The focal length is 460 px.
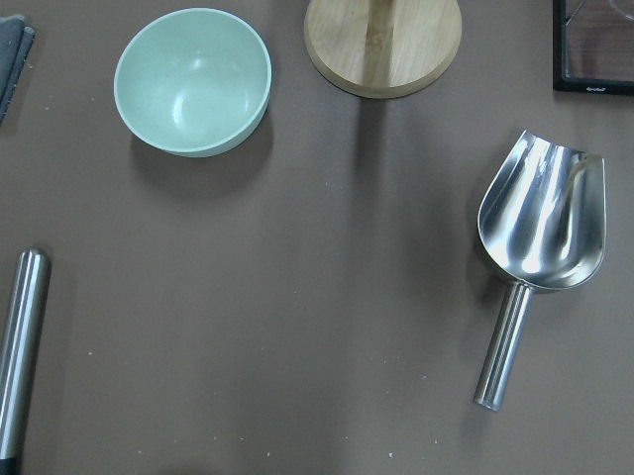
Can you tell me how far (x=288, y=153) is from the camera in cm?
42.3

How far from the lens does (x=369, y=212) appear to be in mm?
406

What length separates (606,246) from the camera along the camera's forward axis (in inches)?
15.17

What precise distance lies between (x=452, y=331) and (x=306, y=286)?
0.127 meters

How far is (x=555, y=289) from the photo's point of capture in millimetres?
333

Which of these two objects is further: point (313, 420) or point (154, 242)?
point (154, 242)

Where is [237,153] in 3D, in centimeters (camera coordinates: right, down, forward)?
(-7.5, -7.7, 42.7)

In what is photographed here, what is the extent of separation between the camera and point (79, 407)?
1.263 feet

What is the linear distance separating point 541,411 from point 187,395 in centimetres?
28.5

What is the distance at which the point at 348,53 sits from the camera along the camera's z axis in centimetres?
43.0

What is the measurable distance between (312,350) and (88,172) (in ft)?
0.878

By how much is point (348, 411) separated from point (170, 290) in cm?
18.3

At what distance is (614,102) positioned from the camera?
41.3 cm

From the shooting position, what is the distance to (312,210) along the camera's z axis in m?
0.409

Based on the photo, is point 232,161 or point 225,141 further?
point 232,161

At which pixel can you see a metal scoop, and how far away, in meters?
(540, 228), 0.372 meters

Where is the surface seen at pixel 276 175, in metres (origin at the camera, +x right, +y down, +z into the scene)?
(-0.038, -0.055, 0.419)

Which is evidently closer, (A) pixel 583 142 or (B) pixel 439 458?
(B) pixel 439 458
